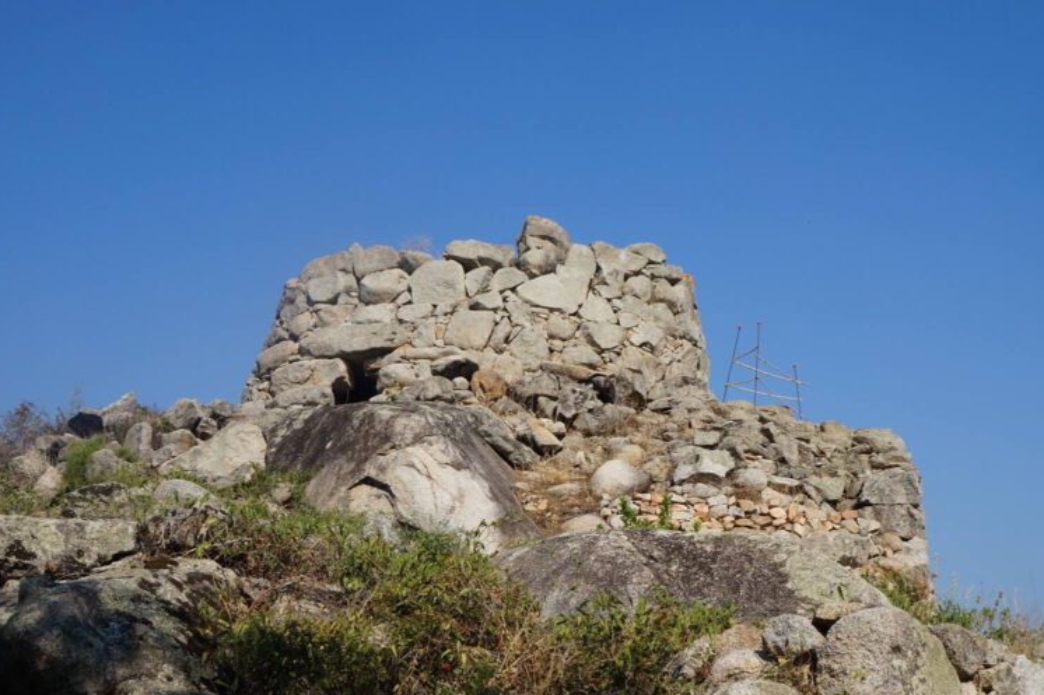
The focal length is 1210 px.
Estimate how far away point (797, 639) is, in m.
6.39
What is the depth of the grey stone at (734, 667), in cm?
644.1
